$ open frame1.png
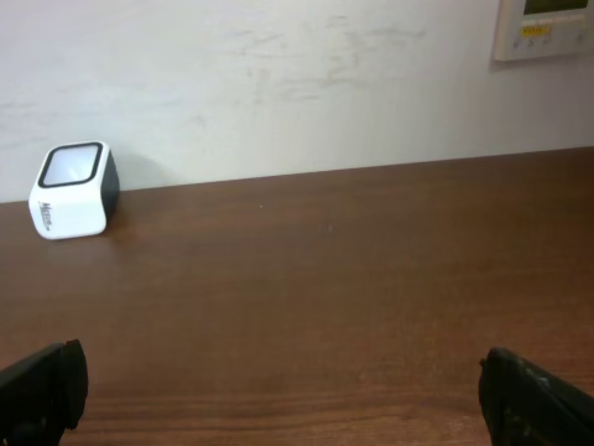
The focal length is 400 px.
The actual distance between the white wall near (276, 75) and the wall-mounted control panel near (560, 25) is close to 37.4 centimeters.
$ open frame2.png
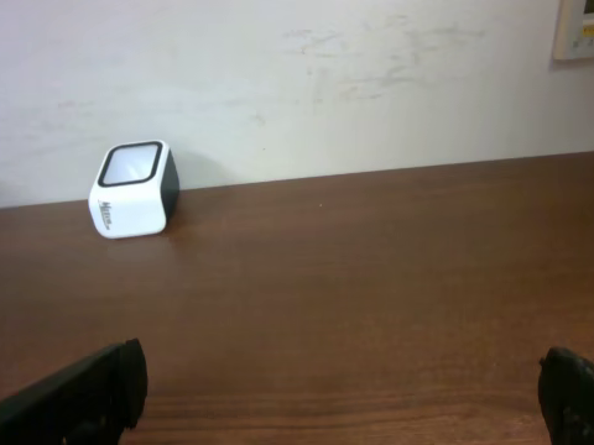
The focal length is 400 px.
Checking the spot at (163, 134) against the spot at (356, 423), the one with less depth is the spot at (356, 423).
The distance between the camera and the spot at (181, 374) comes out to 32.4 centimeters.
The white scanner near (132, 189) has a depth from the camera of 51.4 centimeters.
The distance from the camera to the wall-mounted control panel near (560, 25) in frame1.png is 53.8 centimeters.
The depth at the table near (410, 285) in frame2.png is 37.5 centimeters.
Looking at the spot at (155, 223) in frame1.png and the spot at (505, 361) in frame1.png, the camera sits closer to the spot at (505, 361) in frame1.png.
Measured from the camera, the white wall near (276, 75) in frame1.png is 55.4 centimeters away.
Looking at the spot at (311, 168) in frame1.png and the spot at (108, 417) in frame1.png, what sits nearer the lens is the spot at (108, 417) in frame1.png.
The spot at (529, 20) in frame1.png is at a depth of 53.1 centimeters.
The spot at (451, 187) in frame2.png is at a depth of 53.9 centimeters.
